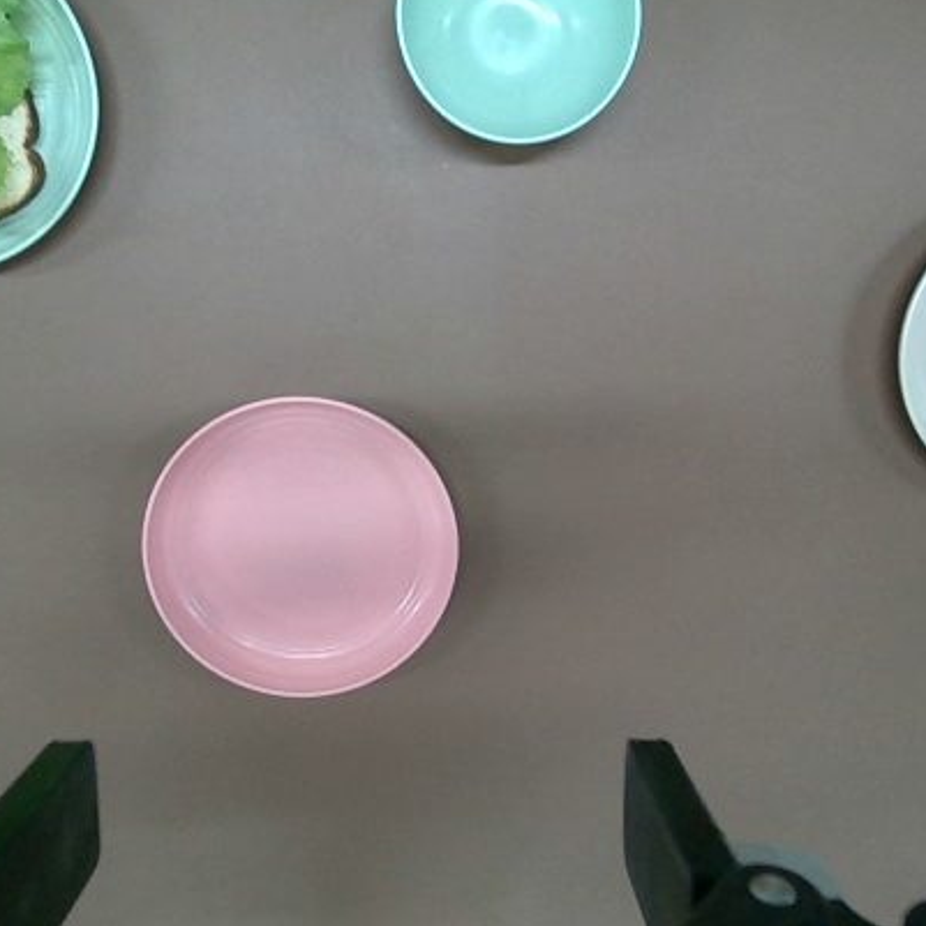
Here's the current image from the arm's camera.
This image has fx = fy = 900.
**Question:** Q: how far are the fingertips from the pink plate at pixel (299, 536)?
**Answer:** ~428 mm

